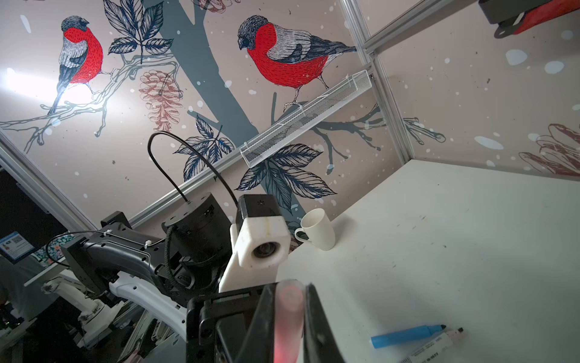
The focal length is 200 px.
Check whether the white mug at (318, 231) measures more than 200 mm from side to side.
no
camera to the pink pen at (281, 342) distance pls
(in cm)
Maybe 7.9 cm.
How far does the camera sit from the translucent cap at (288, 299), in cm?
About 8.1 cm.
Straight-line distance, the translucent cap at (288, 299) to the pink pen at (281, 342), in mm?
Looks like 15 mm.
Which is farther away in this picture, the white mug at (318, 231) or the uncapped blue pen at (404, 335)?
Looks like the white mug.
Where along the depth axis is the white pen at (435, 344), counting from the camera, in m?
That's 0.307 m.
